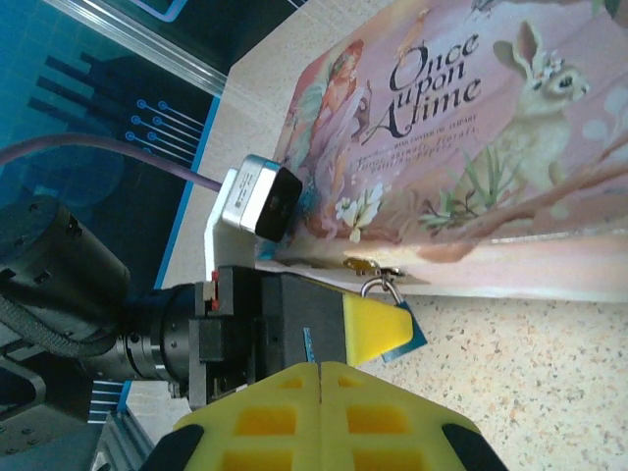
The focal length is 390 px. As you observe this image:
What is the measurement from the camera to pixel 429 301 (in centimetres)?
26.3

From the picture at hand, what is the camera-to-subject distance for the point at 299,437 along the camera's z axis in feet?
0.200

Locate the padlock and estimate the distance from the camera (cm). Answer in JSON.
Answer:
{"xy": [380, 282], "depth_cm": 20.5}

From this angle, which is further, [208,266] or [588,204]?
[208,266]

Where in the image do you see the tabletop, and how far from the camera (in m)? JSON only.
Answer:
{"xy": [549, 373], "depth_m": 0.194}

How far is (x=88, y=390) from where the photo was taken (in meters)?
0.238

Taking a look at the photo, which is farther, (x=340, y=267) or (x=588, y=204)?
(x=340, y=267)

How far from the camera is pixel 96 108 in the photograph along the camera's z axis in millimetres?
757

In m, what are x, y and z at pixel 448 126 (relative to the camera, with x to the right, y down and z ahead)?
(0.059, -0.050, 0.168)

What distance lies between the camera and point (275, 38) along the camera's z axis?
0.667 metres

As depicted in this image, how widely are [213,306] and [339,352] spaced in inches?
2.52

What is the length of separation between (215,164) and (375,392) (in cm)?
68.6

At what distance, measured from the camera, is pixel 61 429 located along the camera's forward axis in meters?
0.223

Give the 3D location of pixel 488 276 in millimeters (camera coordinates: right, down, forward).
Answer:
(75, 16, 166)

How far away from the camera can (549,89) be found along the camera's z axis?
0.136m

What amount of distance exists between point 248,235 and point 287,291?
47mm

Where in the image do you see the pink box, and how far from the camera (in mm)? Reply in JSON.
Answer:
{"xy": [510, 148], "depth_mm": 141}

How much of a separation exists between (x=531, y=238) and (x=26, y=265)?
0.202 meters

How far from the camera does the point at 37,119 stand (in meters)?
0.700

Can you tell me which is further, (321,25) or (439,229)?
(321,25)
